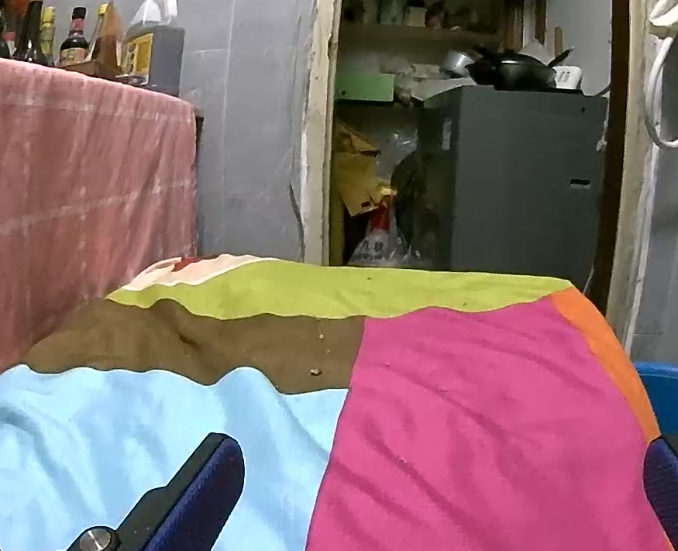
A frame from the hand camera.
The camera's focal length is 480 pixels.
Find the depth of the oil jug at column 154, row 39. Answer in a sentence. The camera sees the oil jug at column 154, row 39 at a depth of 27.2 in.
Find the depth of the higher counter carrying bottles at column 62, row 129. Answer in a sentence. The camera sees the higher counter carrying bottles at column 62, row 129 at a depth of 15.9 in.
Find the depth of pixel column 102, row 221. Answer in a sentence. The camera sees pixel column 102, row 221 at a depth of 19.9 in.
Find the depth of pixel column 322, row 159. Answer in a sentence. The camera sees pixel column 322, row 159 at a depth of 35.7 in.
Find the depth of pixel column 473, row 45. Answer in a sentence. The camera sees pixel column 473, row 45 at a depth of 78.2 in.
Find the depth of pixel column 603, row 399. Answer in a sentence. The camera sees pixel column 603, row 399 at a depth of 9.8 in.
